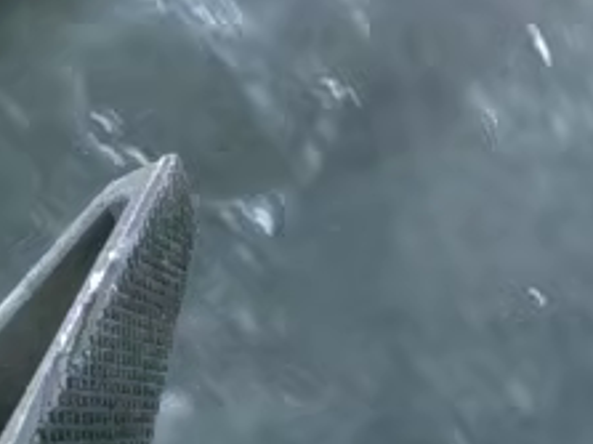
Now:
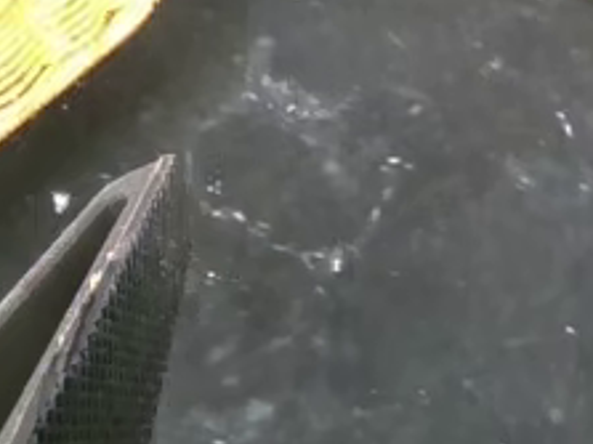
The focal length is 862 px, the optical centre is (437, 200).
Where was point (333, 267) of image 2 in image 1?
[259, 220]
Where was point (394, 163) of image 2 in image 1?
[331, 87]
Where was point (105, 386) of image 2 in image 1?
on the gripper
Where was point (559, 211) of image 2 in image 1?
[529, 151]
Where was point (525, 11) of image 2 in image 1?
out of view
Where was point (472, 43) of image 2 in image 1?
out of view
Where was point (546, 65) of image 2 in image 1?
out of view
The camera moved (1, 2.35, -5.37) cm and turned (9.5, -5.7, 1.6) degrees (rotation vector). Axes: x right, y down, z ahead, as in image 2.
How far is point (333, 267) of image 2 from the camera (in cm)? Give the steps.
Match in image 1: (259, 220)
Lens distortion: small
With the camera's turn undone = (259, 220) rotated by (-9.5, 5.7, -1.6) degrees = (347, 367)
Parallax in y = 367 - 267 = 100 px
Pixels from centre = 367 - 200 = 167 px
Depth = (focal length * move down - pixels from centre * move ahead) / parallax = (862 * 2.35 - 167 * (-5.37)) / 100 = (2025.7 - (-896.79)) / 100 = 2922.49 / 100 = 29.2 cm
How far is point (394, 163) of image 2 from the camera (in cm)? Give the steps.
Match in image 1: (331, 87)
Lens distortion: small
With the camera's turn undone = (331, 87) rotated by (-9.5, 5.7, -1.6) degrees = (417, 233)
Parallax in y = 233 - 163 = 70 px
Pixels from centre = 233 - 200 = 33 px
Depth = (focal length * move down - pixels from centre * move ahead) / parallax = (862 * 2.35 - 33 * (-5.37)) / 70 = (2025.7 - (-177.21)) / 70 = 2202.91 / 70 = 31.5 cm
